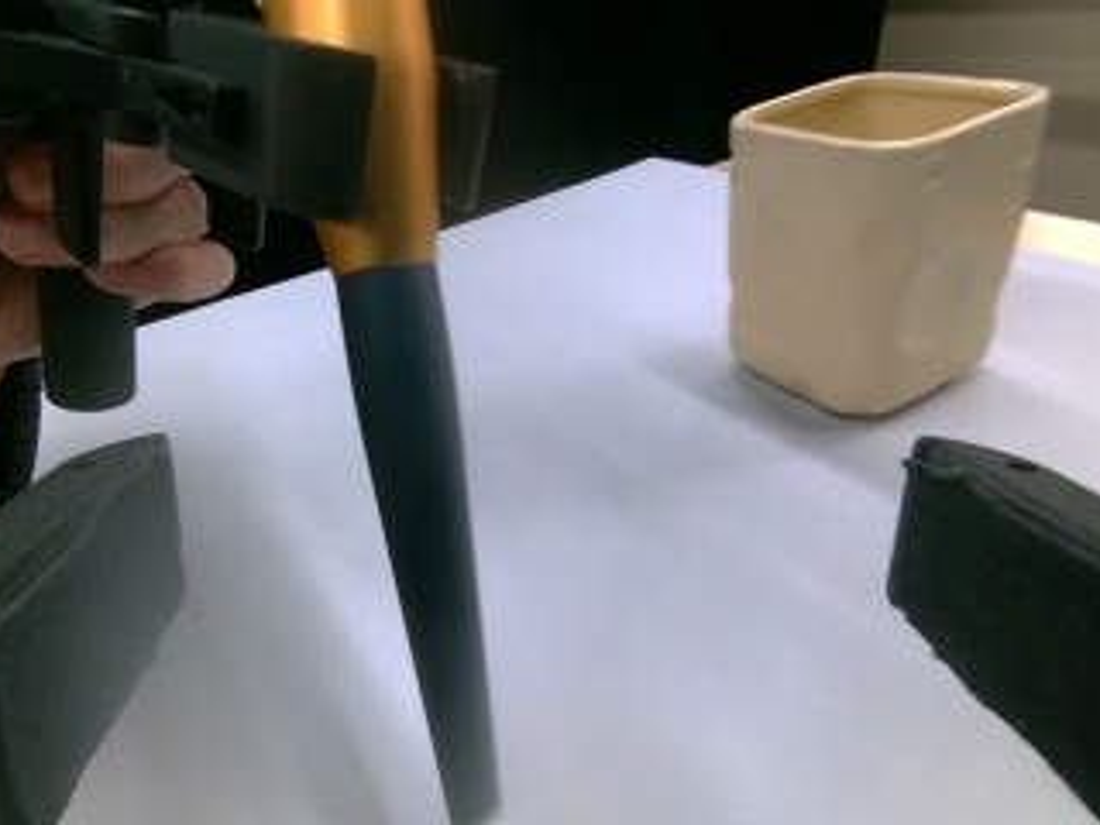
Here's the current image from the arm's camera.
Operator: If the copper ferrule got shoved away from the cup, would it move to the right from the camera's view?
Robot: no
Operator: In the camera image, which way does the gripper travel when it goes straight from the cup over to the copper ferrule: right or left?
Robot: left
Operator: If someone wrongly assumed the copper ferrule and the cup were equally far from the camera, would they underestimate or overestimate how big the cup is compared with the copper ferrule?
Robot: underestimate
